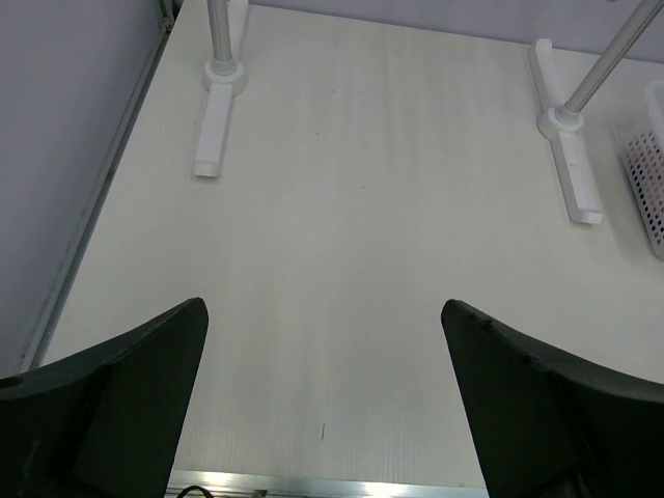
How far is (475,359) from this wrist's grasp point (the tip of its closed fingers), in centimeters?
5.5

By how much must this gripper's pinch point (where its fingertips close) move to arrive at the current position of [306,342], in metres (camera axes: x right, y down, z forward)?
(-0.027, 0.078, 0.286)

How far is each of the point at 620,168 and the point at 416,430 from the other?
508 mm

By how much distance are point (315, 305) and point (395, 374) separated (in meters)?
0.11

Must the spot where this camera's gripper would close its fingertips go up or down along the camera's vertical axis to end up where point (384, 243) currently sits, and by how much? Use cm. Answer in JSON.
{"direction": "up", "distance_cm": 3.1}

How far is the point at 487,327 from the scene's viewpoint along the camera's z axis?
10.9 cm

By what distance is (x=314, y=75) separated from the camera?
62.5 centimetres

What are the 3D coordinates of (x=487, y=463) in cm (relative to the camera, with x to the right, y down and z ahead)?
(4.1, 5.7, 10.8)

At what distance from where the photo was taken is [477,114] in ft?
2.05

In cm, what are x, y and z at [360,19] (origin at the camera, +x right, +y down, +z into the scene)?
(4.7, -40.8, 70.2)

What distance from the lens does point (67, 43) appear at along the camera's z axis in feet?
1.47

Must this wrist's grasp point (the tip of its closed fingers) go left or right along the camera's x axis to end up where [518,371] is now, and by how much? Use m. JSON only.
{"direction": "right", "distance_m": 0.043}

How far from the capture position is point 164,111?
0.56 m

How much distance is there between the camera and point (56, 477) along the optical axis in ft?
0.22

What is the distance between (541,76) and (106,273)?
2.316 feet

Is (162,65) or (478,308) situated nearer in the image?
(478,308)

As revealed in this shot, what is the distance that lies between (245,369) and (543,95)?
615mm

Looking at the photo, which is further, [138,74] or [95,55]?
[138,74]

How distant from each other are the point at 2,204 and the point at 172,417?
38.6cm

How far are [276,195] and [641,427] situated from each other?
0.48 metres

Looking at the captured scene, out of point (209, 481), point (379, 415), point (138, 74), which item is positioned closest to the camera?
point (209, 481)

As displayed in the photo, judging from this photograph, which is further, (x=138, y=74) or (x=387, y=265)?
(x=138, y=74)

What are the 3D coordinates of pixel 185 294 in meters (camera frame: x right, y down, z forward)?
(-0.163, 0.046, 0.444)

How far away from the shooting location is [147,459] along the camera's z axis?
0.325 ft

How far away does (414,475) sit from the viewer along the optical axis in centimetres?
38.8

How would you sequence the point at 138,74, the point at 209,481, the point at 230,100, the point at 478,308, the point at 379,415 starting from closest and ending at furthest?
the point at 209,481 < the point at 379,415 < the point at 478,308 < the point at 230,100 < the point at 138,74

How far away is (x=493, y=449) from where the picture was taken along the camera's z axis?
103 mm
